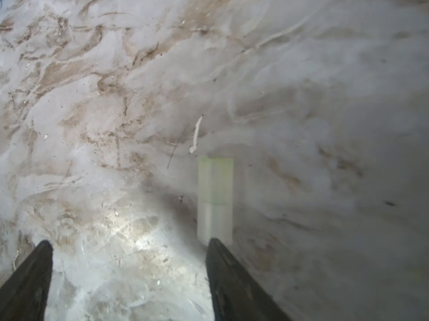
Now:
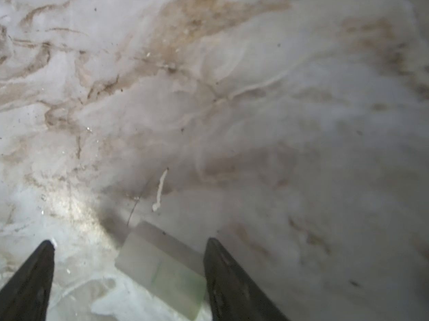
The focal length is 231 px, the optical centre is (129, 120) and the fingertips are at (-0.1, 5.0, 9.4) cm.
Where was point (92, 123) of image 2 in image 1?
[137, 85]
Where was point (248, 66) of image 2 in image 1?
[272, 18]
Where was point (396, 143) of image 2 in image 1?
[421, 65]
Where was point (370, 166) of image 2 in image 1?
[396, 90]
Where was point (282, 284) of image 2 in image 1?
[316, 209]
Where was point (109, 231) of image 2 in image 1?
[152, 175]
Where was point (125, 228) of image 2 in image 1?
[166, 170]
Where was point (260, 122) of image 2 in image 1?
[285, 64]
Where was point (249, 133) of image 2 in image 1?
[276, 75]
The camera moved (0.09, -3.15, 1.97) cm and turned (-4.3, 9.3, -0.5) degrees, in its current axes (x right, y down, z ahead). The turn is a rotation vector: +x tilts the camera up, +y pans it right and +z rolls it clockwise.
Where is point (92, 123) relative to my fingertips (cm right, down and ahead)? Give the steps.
In image 1: (137, 85)
Lens distortion: small
Corrected for the turn = (137, 85) rotated by (4.3, -9.3, 0.5) degrees = (100, 67)
Parallax in y = 67 - 123 = -56 px
Pixels from centre = 67 - 120 = -53 px
Depth = (focal length · move down - pixels from centre · move ahead) / parallax = (231 · (-3.15) - (-53) · 1.97) / (-56) = (-727.65 - (-104.41)) / (-56) = -623.24 / (-56) = 11.1 cm
Right of the camera = (x - centre x) · depth / focal length = (92 - 129) · 11.1 / 231 = -1.8 cm
Down from the camera = (y - centre y) · depth / focal length = (123 - 120) · 11.1 / 231 = 0.1 cm
From the fingertips = (right, down, depth) - fingertips = (-1.8, 0.1, 11.1) - (-0.1, 5.0, 9.4) = (-1.7, -4.9, 1.7) cm
Between the fingers? no
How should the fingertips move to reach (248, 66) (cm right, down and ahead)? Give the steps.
In image 1: (272, 18)
Lens distortion: small
Corrected for the turn = (272, 18) rotated by (4.3, -9.3, 0.5) degrees = (229, 7)
Parallax in y = 7 - 66 = -59 px
Pixels from centre = 7 - 120 = -113 px
Depth = (focal length · move down - pixels from centre · move ahead) / parallax = (231 · (-3.15) - (-113) · 1.97) / (-59) = (-727.65 - (-222.61)) / (-59) = -505.04 / (-59) = 8.6 cm
Right of the camera = (x - centre x) · depth / focal length = (248 - 129) · 8.6 / 231 = 4.4 cm
Down from the camera = (y - centre y) · depth / focal length = (66 - 120) · 8.6 / 231 = -2.0 cm
From the fingertips = (right, down, depth) - fingertips = (4.4, -2.0, 8.6) - (-0.1, 5.0, 9.4) = (4.5, -7.0, -0.8) cm
Between the fingers? no
